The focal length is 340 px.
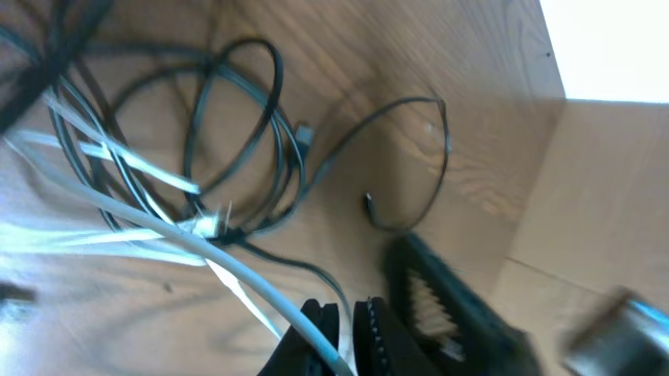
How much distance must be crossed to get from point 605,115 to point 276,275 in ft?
2.671

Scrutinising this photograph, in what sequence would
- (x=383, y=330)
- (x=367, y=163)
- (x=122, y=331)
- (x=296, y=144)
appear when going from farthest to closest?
1. (x=367, y=163)
2. (x=296, y=144)
3. (x=122, y=331)
4. (x=383, y=330)

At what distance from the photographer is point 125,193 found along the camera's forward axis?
0.203m

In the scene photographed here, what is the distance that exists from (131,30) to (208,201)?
11.4 centimetres

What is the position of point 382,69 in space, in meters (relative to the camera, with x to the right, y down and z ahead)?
(0.044, -0.118, 0.331)

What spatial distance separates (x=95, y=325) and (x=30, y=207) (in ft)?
0.280

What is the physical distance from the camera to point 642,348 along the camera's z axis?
0.128 meters

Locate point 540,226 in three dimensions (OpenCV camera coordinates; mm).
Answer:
(463, 82, 767)

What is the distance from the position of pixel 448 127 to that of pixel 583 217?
48.3 cm

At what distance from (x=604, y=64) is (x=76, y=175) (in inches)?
32.14

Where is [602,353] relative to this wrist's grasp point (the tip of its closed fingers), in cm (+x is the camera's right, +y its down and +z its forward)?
(11.3, 3.6, 4.7)

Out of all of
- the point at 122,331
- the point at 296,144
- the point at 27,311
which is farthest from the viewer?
the point at 296,144

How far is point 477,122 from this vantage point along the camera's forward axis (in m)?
0.509

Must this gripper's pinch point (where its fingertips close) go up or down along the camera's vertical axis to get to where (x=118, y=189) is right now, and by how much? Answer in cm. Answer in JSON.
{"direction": "up", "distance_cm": 3.4}

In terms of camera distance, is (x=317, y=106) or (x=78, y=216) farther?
(x=317, y=106)

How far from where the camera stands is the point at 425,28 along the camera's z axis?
1.188ft

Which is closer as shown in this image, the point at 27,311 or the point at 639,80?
the point at 27,311

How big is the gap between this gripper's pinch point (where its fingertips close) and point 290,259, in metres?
0.226

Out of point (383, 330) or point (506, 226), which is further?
point (506, 226)

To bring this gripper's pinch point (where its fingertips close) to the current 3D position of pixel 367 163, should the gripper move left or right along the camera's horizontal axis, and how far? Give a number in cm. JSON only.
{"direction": "right", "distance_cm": 3.2}

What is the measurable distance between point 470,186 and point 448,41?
0.816 feet

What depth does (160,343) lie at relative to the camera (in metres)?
0.245

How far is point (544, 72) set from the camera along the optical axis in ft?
2.137

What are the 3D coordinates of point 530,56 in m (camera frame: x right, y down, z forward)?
(0.333, -0.230, 0.581)

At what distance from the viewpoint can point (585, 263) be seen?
27.49 inches

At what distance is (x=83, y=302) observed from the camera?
20.2 centimetres

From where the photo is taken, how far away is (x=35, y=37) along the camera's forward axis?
157 mm
